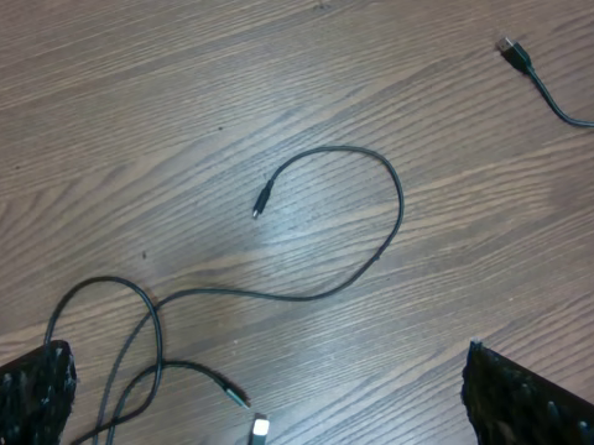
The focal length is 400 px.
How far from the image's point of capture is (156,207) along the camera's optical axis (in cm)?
39.4

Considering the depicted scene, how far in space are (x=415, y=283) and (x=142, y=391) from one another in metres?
0.29

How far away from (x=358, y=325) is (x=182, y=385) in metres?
0.18

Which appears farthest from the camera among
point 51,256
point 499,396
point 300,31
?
point 300,31

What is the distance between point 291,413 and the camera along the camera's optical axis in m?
0.40

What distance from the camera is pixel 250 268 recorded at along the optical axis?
0.40m

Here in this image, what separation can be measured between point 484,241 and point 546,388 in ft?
1.27

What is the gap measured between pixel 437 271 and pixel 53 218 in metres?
0.39

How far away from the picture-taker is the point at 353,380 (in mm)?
407

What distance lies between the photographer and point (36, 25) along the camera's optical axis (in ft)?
1.28

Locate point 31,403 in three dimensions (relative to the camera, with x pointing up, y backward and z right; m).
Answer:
(-0.036, -0.076, -0.053)

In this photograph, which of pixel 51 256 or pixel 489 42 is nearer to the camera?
pixel 51 256

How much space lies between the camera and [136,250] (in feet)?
1.28

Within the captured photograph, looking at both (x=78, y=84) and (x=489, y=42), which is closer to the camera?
(x=78, y=84)

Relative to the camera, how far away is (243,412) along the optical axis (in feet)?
1.29

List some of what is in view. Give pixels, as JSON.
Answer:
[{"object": "thin black tangled cables", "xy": [152, 308]}]

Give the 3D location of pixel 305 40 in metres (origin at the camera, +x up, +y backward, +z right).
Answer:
(0.190, -0.420, 0.008)

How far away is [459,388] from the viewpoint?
1.373ft
